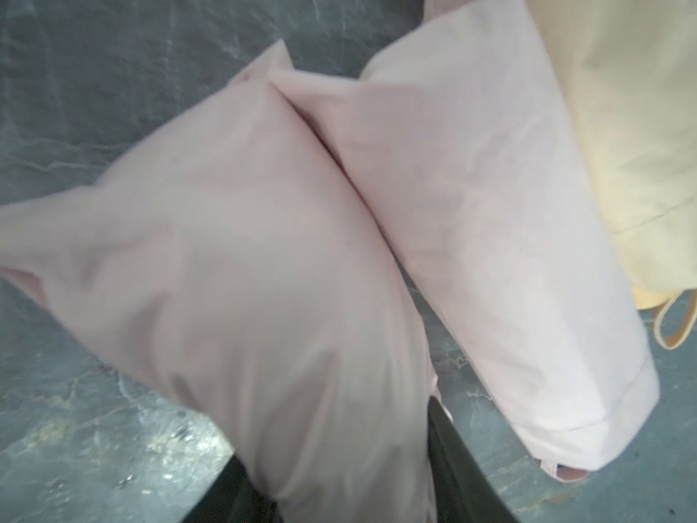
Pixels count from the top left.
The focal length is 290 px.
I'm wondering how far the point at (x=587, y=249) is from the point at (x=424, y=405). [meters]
Just about 0.063 m.

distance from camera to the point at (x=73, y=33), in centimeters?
Approximately 7.7 cm.

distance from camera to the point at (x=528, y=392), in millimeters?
I'd say 105 mm.

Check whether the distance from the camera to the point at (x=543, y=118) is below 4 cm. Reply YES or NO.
NO

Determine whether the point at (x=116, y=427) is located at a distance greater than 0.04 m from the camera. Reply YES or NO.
YES

